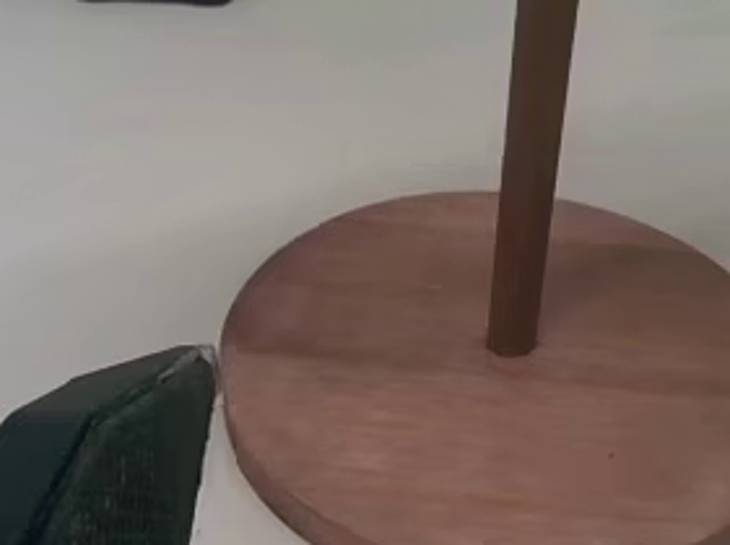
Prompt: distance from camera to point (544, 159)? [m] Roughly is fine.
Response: 0.21 metres from the camera.

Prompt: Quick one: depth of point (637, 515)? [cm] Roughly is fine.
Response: The depth is 20 centimetres.

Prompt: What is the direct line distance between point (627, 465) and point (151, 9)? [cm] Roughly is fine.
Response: About 32 centimetres, straight-line.

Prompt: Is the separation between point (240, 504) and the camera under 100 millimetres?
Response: No

